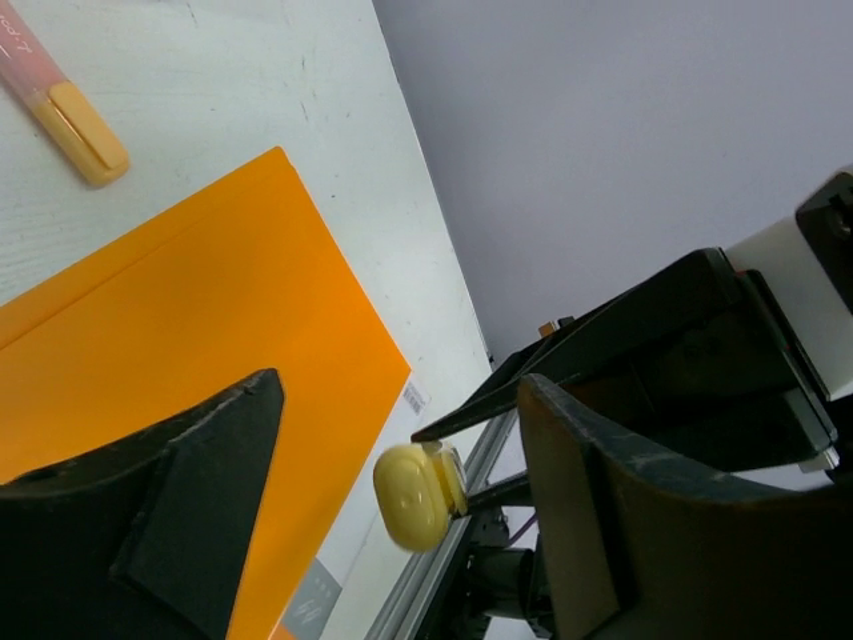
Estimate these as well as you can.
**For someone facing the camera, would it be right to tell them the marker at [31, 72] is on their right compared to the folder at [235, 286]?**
Yes

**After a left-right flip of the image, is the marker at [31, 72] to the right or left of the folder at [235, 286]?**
Right

